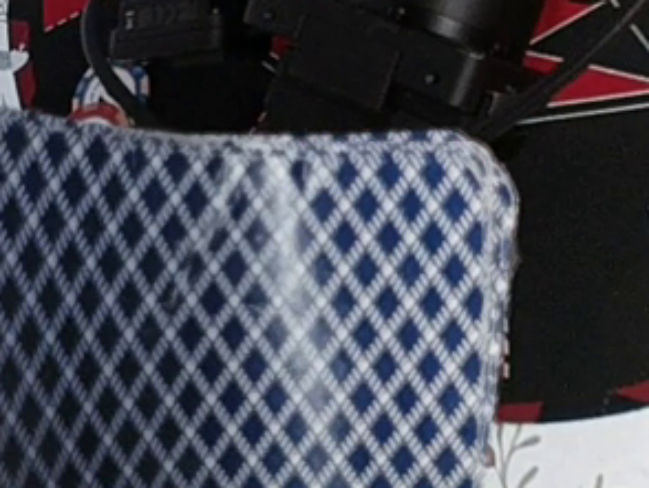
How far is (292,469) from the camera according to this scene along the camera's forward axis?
65 mm

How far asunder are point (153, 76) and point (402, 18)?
163 mm

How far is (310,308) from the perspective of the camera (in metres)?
0.066

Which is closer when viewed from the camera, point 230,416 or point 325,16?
point 230,416

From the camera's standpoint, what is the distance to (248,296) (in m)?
0.064

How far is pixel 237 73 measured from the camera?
0.303 meters

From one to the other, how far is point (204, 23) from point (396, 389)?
0.604ft

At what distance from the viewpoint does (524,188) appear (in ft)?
0.851

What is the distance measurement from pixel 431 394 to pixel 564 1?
23.8cm

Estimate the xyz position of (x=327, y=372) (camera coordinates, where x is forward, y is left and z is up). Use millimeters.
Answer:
(66, 0, -11)

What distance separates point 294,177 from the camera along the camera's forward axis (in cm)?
6.5

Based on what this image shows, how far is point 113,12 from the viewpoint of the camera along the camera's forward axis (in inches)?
9.97

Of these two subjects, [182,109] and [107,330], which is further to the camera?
[182,109]

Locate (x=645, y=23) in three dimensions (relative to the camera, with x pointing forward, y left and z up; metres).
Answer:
(0.256, -0.121, 0.080)

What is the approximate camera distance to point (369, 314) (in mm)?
68

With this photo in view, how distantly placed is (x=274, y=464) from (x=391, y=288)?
0.75 inches

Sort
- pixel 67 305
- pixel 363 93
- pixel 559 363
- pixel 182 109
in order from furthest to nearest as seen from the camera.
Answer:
1. pixel 182 109
2. pixel 559 363
3. pixel 363 93
4. pixel 67 305

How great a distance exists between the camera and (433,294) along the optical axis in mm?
70

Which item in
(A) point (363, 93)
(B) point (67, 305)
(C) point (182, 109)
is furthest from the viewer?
(C) point (182, 109)

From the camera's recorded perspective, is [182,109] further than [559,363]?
Yes

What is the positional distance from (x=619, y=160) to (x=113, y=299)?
228mm

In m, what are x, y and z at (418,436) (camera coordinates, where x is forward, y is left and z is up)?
(0.069, -0.009, -0.018)

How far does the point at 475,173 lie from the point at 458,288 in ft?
0.037
